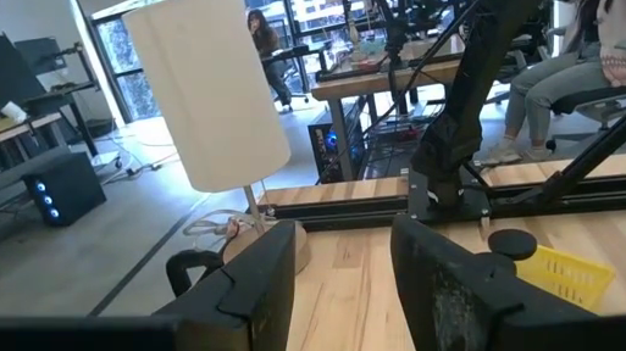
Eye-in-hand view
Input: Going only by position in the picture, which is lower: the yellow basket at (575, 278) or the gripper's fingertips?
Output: In the picture, the yellow basket at (575, 278) appears lower than the gripper's fingertips.
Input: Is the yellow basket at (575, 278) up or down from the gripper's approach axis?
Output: Move the gripper down.
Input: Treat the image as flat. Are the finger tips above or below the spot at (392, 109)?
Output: The finger tips appear below the spot at (392, 109) in the image.
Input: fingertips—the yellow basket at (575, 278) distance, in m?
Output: Around 0.433 meters to the yellow basket at (575, 278).
